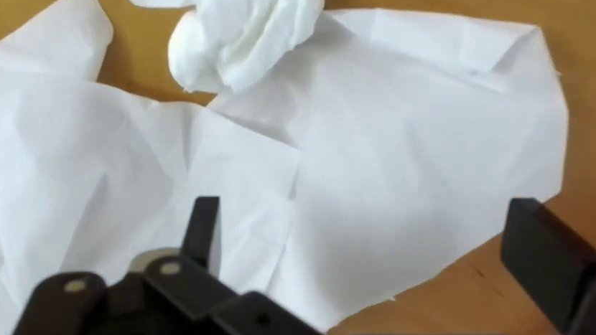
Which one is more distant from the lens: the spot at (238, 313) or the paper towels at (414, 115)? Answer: The paper towels at (414, 115).
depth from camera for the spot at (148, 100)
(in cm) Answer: 20.2 cm.
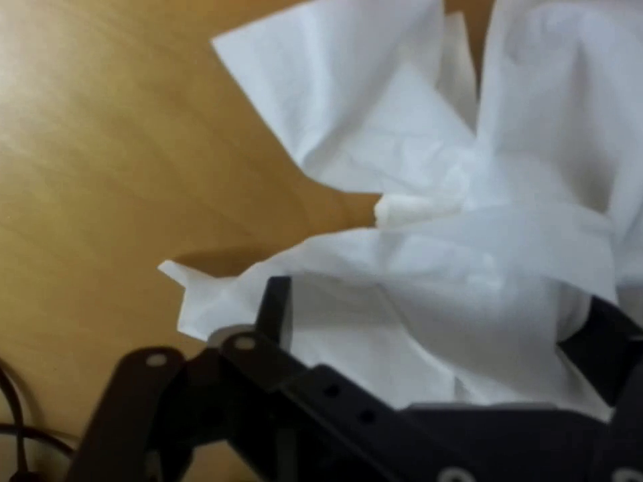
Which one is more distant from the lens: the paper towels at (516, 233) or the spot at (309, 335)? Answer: The spot at (309, 335).
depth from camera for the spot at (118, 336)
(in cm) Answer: 20.3 cm.
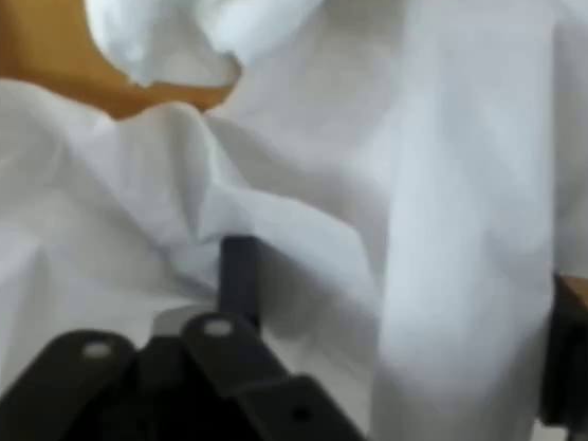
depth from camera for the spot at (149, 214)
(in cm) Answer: 15.0 cm.
